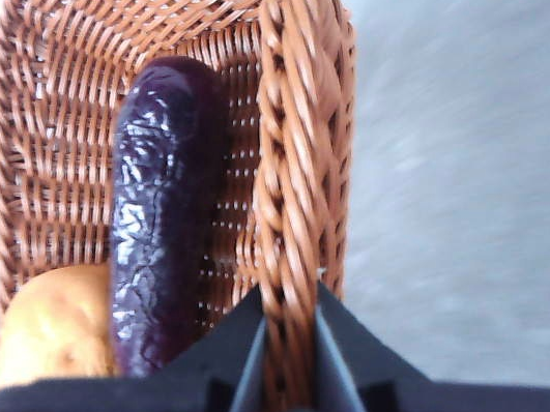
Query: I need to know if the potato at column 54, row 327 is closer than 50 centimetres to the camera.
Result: Yes
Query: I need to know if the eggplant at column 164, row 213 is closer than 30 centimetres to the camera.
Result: Yes
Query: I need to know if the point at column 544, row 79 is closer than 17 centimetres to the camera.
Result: No
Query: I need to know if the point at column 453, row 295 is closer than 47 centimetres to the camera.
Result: Yes
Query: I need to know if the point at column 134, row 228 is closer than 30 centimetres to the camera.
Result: Yes
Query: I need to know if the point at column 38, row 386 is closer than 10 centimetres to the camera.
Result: Yes
